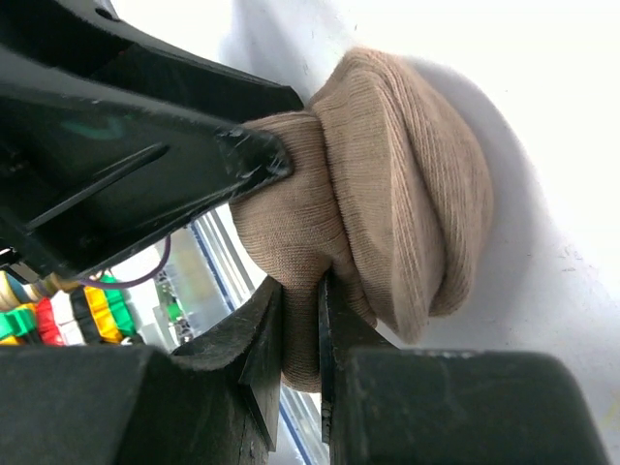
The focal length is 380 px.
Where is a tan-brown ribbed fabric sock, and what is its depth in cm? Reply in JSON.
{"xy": [384, 202], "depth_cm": 9.7}
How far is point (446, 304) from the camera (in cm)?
10.0
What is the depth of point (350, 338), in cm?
8.0
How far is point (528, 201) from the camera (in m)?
0.081
